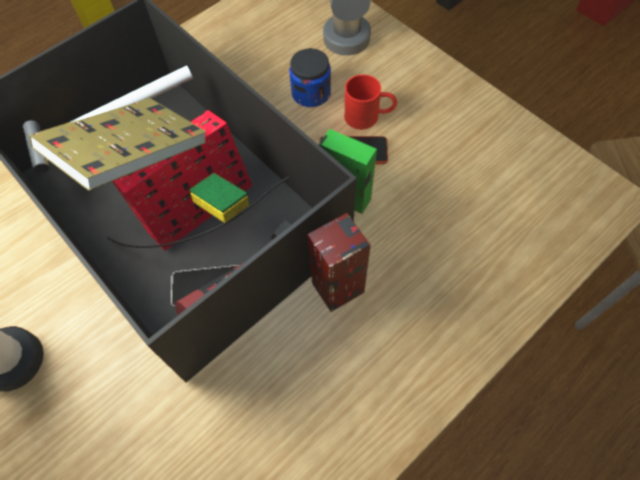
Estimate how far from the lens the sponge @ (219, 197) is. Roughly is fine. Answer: 905 millimeters
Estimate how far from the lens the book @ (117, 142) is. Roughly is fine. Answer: 890 millimeters
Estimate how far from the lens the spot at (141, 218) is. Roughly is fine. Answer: 973 millimeters
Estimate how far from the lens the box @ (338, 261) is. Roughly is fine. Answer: 823 millimeters
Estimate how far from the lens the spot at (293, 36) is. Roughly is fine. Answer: 1322 millimeters
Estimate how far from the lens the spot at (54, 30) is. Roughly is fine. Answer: 2517 millimeters
